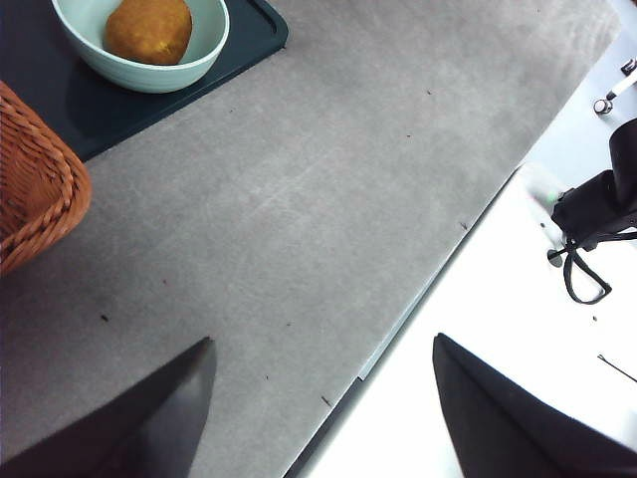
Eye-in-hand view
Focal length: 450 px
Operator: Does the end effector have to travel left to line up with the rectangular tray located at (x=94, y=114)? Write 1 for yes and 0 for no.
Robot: 1
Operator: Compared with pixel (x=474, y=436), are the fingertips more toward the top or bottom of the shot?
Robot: top
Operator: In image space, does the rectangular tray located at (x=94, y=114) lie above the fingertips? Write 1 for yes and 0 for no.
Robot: 1
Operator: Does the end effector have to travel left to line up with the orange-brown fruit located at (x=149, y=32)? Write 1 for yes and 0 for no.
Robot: 1
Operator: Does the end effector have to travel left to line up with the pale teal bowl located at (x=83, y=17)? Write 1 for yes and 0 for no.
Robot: 1
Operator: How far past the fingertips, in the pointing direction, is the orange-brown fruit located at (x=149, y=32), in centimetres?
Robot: 25.9
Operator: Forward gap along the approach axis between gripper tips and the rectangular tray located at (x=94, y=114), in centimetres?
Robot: 24.6
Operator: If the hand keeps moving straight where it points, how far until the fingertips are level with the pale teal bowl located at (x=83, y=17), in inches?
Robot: 10.9
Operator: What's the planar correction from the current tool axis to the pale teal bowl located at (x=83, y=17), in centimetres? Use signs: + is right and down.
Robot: -18.6, -10.9
